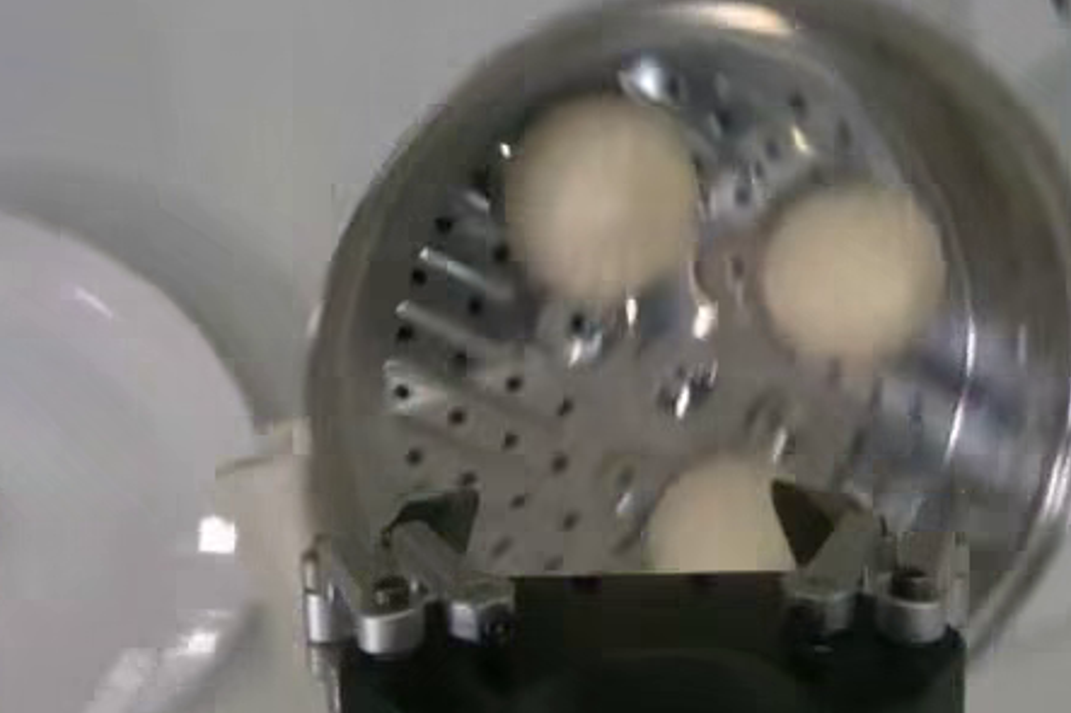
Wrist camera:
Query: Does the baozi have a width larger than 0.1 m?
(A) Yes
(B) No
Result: B
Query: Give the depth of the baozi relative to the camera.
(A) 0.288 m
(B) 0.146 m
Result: A
